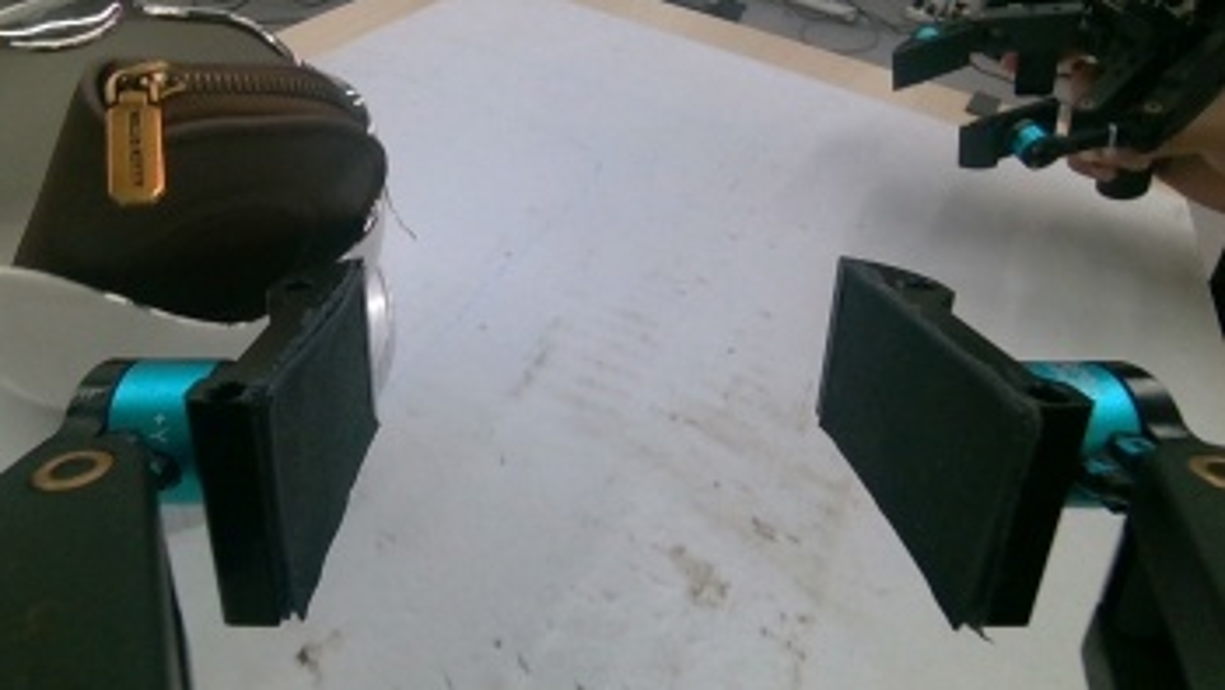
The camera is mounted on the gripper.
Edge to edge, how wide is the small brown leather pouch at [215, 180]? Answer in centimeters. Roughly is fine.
8
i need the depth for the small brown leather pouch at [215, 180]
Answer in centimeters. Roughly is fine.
18
